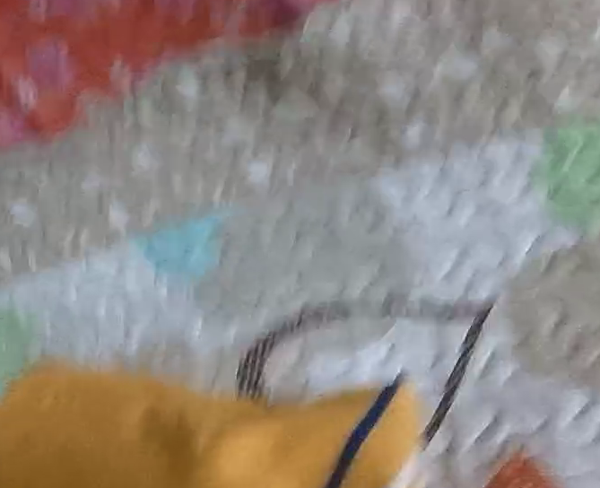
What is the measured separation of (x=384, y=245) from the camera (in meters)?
0.304

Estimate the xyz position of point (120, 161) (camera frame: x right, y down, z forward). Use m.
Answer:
(-0.105, -0.053, 0.325)

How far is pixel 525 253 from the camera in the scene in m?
0.276

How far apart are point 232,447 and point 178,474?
2.2cm

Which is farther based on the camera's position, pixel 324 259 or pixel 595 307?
pixel 324 259

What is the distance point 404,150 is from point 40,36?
0.218 meters

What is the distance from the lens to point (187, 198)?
32.8cm

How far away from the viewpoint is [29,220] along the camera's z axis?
0.338 meters

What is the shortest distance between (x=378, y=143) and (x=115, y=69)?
153 millimetres

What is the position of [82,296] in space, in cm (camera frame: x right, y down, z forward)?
(-14.0, 3.2, 34.1)

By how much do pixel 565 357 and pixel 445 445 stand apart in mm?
70

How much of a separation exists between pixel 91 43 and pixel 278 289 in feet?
0.588

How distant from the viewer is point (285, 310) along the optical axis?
0.983 ft

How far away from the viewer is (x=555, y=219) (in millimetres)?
276

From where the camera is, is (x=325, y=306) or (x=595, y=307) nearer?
(x=595, y=307)

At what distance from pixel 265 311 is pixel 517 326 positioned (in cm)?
13.5

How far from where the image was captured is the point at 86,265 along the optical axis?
1.117ft

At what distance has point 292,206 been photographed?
12.62 inches

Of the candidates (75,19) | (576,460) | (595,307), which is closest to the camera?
(576,460)

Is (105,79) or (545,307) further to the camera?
(105,79)

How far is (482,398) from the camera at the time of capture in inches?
9.03

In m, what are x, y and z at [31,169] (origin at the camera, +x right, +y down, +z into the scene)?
(-0.168, -0.056, 0.331)

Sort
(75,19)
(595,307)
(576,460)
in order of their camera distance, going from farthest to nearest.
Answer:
(75,19) → (595,307) → (576,460)
